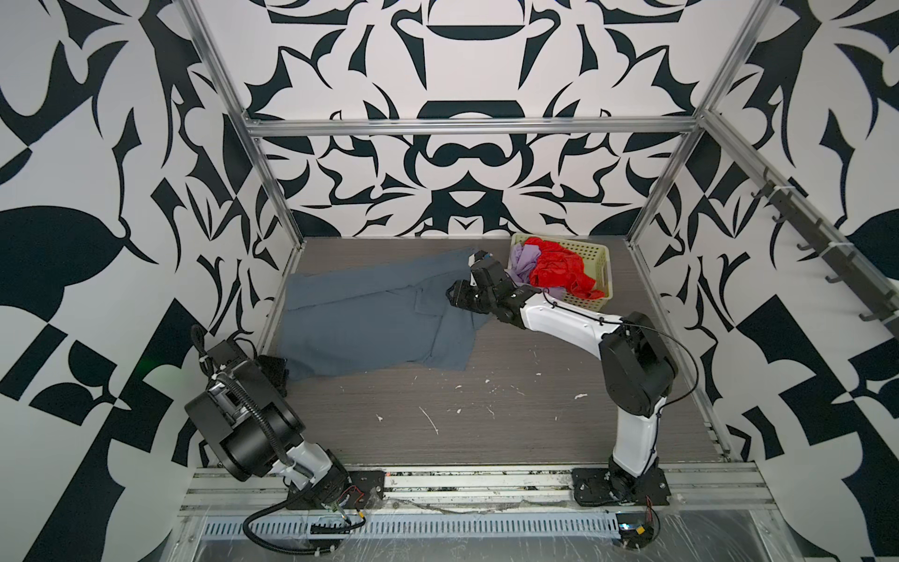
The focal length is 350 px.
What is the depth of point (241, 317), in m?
0.967
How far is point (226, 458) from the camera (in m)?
0.431
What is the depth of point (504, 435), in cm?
83.5
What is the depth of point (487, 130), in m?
0.990
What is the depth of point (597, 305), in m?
1.013
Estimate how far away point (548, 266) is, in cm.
99.6
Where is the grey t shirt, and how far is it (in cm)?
(399, 308), 105.1 cm
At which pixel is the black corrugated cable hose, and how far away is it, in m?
(287, 459), 0.508 m
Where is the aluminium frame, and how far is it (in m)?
(227, 489), 0.770 m
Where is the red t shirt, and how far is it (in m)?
(556, 267), 1.003 m
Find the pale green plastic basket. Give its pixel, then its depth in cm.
(596, 258), 114.0 cm
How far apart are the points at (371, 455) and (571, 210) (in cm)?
94.7
